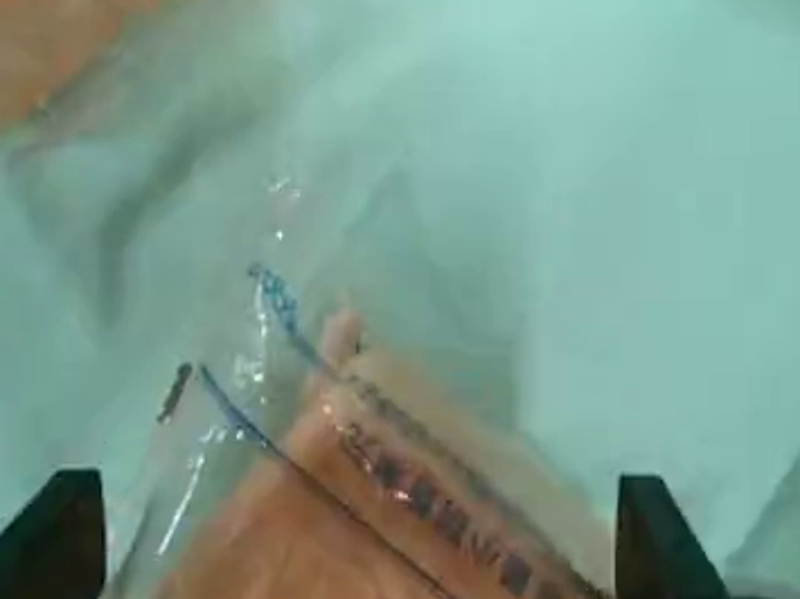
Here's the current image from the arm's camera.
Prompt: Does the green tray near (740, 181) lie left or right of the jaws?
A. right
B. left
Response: A

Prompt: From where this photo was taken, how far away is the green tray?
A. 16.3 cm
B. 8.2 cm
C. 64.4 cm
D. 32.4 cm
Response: A

